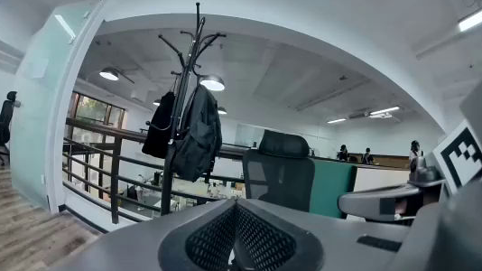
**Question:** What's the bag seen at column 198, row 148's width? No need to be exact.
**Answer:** 189 millimetres

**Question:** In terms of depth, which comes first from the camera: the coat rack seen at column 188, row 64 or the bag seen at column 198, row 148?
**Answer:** The bag

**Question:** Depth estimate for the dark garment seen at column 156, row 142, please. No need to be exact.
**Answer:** 595 millimetres

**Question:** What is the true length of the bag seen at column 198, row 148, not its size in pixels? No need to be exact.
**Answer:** 395 millimetres

